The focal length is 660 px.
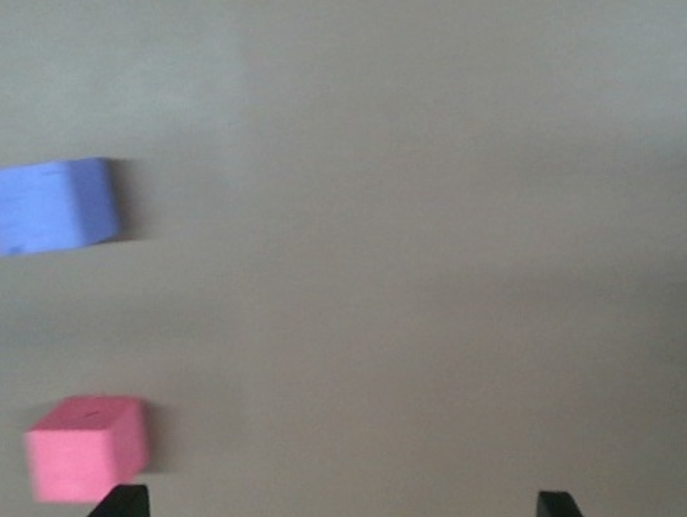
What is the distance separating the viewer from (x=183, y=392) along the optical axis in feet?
1.76

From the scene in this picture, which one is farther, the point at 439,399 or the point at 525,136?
the point at 439,399

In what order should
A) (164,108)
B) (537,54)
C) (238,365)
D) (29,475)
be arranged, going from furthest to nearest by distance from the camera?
(29,475) > (238,365) > (164,108) > (537,54)

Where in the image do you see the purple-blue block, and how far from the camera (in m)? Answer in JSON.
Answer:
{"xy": [46, 203], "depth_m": 0.450}

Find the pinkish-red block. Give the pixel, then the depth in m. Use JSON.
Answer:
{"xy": [90, 448], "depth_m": 0.490}

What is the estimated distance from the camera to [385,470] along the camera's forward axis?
1.760 feet

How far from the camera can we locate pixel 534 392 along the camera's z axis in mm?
511

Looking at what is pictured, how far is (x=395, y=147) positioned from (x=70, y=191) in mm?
226

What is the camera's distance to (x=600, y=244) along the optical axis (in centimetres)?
48.2

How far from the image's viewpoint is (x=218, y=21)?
474 mm

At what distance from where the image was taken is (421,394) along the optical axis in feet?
1.70

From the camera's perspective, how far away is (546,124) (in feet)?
1.53

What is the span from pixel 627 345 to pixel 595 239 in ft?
0.29

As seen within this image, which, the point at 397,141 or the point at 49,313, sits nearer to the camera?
the point at 397,141

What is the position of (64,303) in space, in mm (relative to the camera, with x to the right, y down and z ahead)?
(-220, 36, 530)

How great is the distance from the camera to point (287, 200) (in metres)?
0.50

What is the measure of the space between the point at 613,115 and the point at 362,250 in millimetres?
208

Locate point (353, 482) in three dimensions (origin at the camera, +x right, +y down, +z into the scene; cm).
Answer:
(0.9, 18.7, 54.1)

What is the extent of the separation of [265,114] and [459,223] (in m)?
0.16
